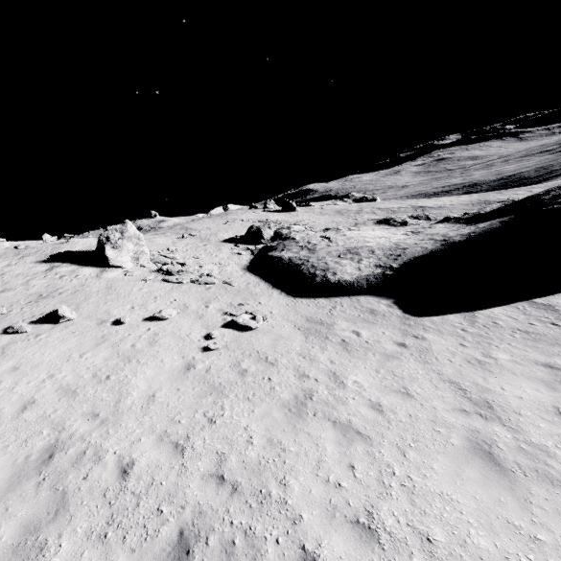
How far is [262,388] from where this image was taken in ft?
29.9

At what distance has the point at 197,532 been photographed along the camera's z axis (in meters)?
5.21

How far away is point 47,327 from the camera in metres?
12.8

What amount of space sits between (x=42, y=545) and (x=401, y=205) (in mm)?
60585

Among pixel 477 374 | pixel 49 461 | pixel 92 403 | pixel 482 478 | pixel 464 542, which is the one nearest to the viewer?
pixel 464 542

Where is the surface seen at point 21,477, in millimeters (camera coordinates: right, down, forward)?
(-5373, 4067, 6387)

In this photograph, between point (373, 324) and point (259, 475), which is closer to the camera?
point (259, 475)

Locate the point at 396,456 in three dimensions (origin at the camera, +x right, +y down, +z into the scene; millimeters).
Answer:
(2360, 3593, 6443)

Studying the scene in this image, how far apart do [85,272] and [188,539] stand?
60.7ft

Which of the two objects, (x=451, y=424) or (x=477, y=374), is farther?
(x=477, y=374)

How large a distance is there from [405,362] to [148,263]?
59.8 feet

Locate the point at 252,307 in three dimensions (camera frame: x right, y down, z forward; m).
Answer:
(-1.47, 1.39, 16.08)

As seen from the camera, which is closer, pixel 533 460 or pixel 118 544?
pixel 118 544

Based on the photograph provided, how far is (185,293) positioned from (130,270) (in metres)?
5.62

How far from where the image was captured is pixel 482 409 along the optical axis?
306 inches

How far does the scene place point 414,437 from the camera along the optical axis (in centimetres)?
694

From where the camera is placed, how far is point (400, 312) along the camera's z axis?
15086mm

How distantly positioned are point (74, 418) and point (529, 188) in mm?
69135

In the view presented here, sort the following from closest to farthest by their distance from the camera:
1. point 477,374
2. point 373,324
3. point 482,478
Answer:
point 482,478 → point 477,374 → point 373,324

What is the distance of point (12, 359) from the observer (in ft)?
34.6

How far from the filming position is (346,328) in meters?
13.4

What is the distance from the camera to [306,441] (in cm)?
700

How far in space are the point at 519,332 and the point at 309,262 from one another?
11.8 m
